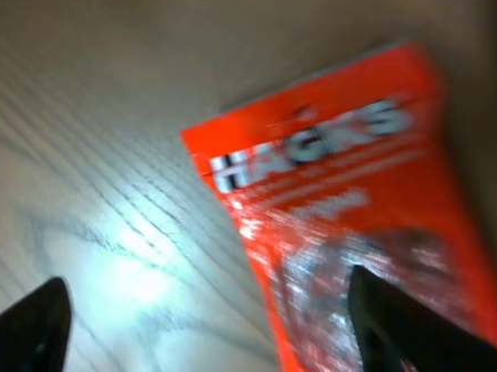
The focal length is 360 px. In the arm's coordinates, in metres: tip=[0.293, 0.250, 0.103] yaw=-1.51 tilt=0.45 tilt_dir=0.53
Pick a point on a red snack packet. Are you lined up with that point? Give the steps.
Red snack packet: pixel (320, 160)
Spot straight below the gripper: (236, 236)
Error right in the picture ≈ 0.037 m
Error up in the picture ≈ 0.037 m
Picture right, in the arm's axes = (cos(yaw), sin(yaw)) = (cos(-1.51), sin(-1.51)) = (0.061, -0.998)
Picture up, in the arm's axes = (-sin(yaw), cos(yaw)) = (0.998, 0.061)
Move = error right * picture right + error up * picture up = 0.037 * (0.061, -0.998) + 0.037 * (0.998, 0.061) = (0.039, -0.035) m
Target = tip + move = (0.293, 0.250) + (0.039, -0.035) = (0.332, 0.215) m
Length of the move = sqrt(0.039^2 + (-0.035)^2) = 0.052 m
Lined up (within 0.02 m)? 0.052 >= 0.02, so no
